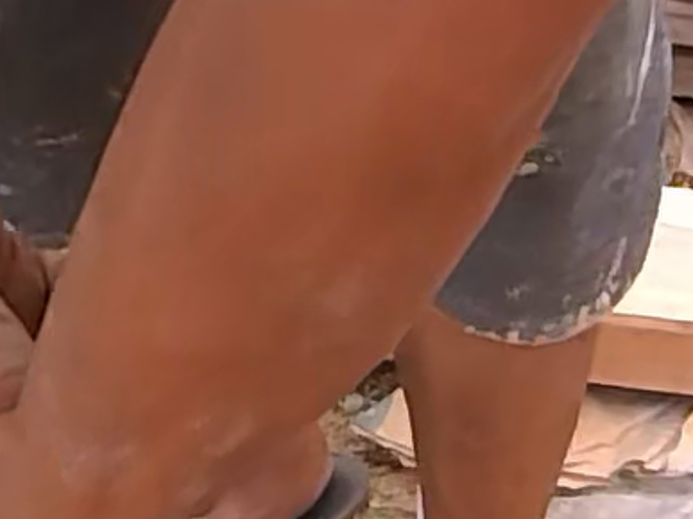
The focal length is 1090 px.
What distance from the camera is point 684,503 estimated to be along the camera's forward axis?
72.3 centimetres

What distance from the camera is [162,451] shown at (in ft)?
0.686

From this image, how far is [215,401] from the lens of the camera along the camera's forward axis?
0.651 ft

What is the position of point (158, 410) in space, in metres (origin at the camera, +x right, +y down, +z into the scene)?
(-0.034, 0.028, 0.202)

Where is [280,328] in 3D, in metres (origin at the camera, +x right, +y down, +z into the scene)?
(-0.011, 0.012, 0.183)

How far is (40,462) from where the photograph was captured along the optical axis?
0.213m

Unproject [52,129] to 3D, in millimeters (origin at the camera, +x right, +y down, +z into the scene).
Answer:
(-119, -51, 471)

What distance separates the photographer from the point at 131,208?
0.627 ft

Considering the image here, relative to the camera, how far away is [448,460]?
46.0 cm

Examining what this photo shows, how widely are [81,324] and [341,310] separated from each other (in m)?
0.052

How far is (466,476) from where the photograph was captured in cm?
46.3

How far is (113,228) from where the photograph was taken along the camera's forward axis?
0.636ft

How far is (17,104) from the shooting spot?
0.462m

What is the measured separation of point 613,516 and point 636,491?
27 mm
